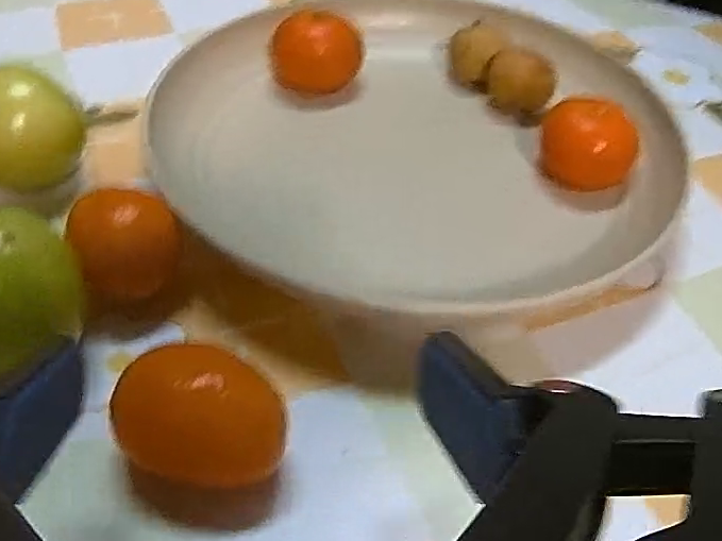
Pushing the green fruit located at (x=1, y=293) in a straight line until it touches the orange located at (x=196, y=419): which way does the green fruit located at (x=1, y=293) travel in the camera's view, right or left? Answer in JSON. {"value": "right"}
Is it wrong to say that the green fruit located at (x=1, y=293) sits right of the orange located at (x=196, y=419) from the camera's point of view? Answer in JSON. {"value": "yes"}
